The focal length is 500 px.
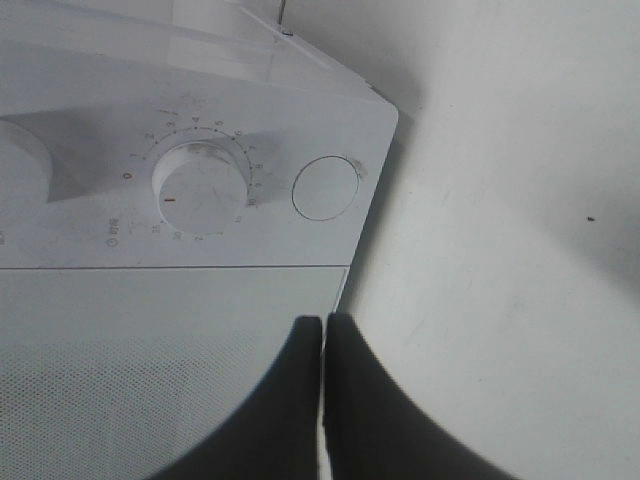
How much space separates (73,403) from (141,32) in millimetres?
187

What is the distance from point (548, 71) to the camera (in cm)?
18.6

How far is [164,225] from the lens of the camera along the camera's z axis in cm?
22.5

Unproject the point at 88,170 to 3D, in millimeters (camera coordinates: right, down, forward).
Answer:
(-93, -20, 201)

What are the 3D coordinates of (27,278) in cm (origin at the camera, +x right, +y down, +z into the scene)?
(-12.5, 2.5, 21.5)

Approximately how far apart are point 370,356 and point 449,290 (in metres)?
0.142

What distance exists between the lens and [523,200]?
0.634ft

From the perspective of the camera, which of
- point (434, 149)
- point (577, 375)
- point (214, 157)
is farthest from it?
point (434, 149)

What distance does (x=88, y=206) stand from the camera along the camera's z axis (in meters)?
0.208

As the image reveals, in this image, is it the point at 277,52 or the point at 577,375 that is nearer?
the point at 577,375

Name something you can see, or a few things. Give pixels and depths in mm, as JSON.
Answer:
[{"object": "timer knob", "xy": [201, 191], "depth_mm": 204}]

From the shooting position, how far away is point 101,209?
21.1 cm

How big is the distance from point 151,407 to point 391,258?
6.14 inches

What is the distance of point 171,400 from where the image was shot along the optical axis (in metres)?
0.282

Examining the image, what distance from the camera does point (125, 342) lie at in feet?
0.822

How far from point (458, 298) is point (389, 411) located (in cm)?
15.4

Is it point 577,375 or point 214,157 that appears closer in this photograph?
point 577,375

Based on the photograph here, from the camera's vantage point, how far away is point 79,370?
0.248 metres
